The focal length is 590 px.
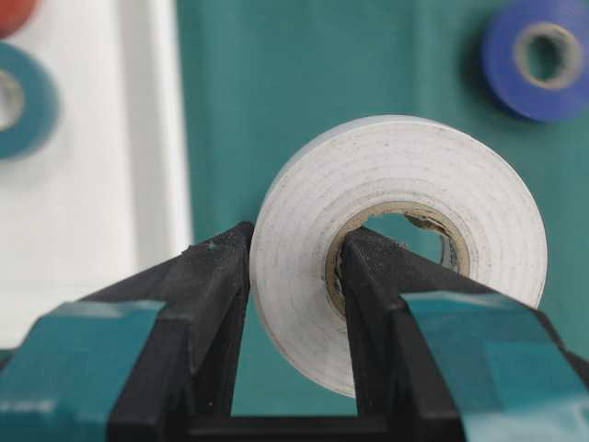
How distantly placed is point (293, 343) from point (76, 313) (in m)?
0.074

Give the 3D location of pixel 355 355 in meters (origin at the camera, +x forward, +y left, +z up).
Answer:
(0.136, -0.016, -0.032)

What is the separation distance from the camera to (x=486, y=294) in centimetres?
10.1

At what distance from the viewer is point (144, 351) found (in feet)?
0.285

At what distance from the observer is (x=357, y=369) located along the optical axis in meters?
0.134

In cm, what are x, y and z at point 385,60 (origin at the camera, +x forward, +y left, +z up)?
(36.8, -6.3, 9.8)

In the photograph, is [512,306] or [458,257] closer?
[512,306]

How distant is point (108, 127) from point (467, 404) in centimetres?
33.5

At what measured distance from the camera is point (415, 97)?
0.369 metres

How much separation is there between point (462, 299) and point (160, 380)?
0.051 metres

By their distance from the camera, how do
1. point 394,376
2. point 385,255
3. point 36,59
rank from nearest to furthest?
point 394,376 → point 385,255 → point 36,59

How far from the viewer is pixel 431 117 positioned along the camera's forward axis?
37.0 cm

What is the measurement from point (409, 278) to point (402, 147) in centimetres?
3.7

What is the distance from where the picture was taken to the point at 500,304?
0.096 meters

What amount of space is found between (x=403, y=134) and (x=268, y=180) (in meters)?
0.239

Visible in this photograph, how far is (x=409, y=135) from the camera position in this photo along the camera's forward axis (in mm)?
137

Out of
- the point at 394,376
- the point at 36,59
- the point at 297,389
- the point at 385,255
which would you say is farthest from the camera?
the point at 297,389

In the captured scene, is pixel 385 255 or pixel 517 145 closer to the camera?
pixel 385 255

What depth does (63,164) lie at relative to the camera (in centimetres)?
36.9

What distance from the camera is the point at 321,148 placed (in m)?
0.139

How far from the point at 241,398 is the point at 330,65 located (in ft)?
0.723

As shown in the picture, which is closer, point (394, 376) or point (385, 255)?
point (394, 376)

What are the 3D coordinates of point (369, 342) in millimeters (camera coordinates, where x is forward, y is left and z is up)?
(120, -17, -26)
